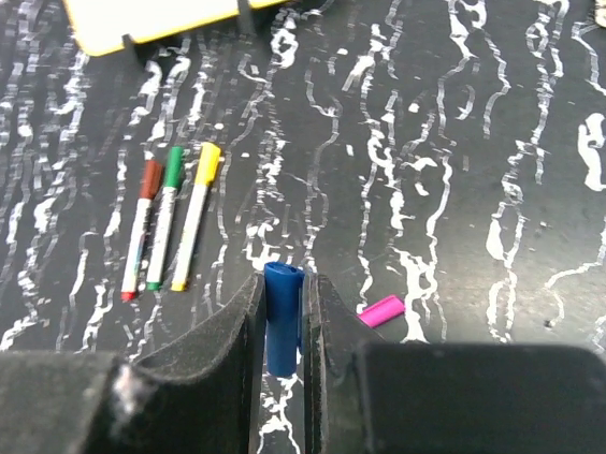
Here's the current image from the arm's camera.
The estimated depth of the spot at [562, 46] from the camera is 29 centimeters.
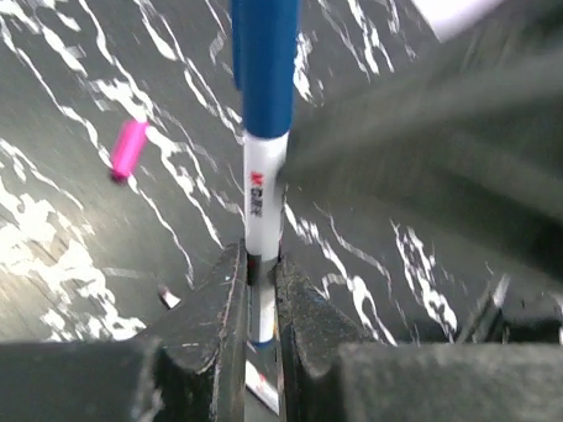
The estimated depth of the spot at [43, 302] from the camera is 25 centimeters.
